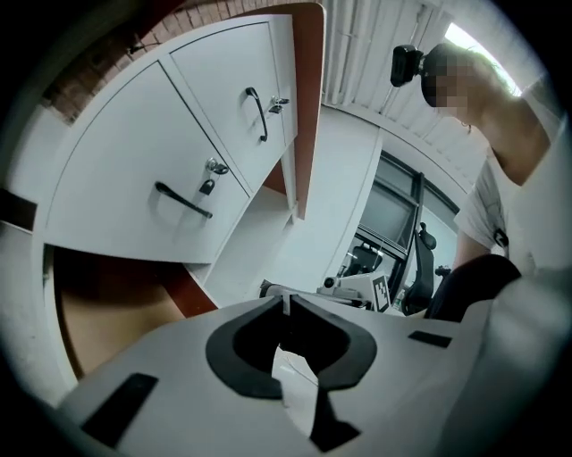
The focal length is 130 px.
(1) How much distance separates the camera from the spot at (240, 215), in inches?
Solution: Around 12.9 inches.
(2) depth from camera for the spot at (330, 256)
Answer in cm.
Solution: Around 118.9 centimeters.
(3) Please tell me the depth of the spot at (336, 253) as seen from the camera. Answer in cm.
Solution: Around 119.3 centimeters.
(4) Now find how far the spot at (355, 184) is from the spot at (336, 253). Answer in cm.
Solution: Around 79.8 centimeters.
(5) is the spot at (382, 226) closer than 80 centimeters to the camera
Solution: No.
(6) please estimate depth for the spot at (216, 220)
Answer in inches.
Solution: Around 10.0 inches.
